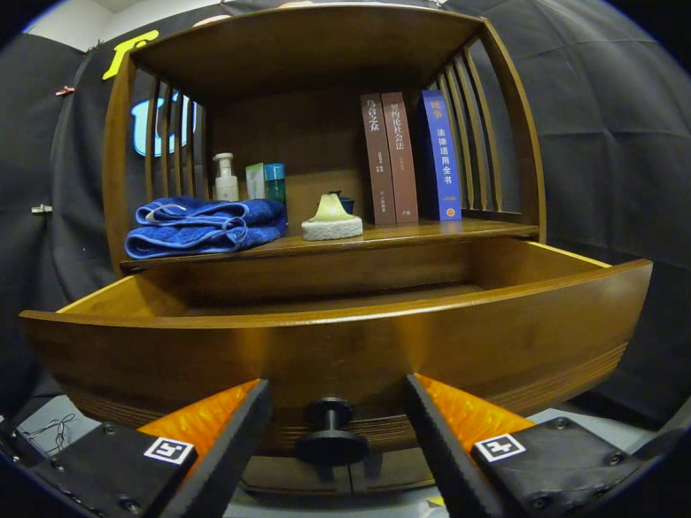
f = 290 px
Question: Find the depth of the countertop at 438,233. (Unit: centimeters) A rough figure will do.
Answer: Approximately 31 cm

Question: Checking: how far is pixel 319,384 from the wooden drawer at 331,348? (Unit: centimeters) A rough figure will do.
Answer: Approximately 3 cm

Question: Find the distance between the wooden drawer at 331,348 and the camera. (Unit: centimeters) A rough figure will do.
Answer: Approximately 13 cm

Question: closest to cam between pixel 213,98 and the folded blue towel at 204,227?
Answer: The folded blue towel at 204,227

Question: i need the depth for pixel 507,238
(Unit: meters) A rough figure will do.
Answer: Approximately 0.34 m

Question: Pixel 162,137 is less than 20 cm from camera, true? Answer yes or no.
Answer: No

